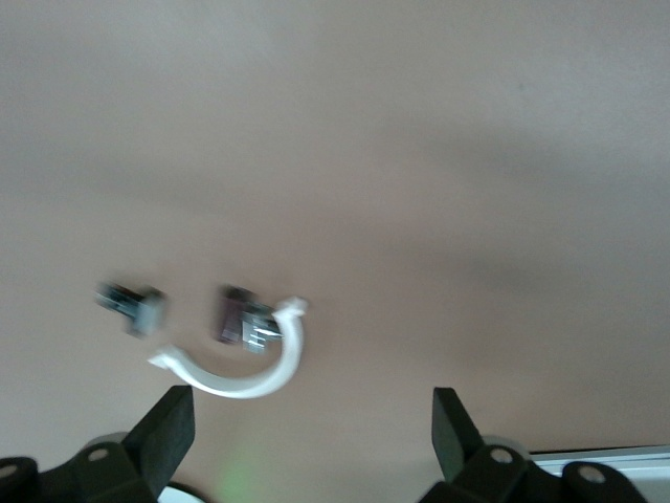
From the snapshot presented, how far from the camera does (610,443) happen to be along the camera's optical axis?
0.529 meters

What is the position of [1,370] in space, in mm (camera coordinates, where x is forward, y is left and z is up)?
(529, 442, -150)

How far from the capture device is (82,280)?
0.469m

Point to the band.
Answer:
[248,389]

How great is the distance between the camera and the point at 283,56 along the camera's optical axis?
36.4cm

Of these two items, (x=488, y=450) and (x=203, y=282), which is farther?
(x=203, y=282)

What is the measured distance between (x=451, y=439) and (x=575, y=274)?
382 mm

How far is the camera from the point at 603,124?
1.222 feet

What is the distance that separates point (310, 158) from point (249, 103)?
3.00 inches

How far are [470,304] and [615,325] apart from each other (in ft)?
0.551

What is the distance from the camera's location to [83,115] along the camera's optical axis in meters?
0.394

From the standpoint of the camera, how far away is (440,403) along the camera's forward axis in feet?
0.465

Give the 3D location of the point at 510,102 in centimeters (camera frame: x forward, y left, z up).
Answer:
(36.9, -15.8, 14.1)

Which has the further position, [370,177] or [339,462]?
[339,462]

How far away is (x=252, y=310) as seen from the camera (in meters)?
0.458

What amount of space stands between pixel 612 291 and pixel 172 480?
64.1 cm

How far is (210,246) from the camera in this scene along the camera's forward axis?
0.443 m

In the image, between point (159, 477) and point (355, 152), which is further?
point (355, 152)
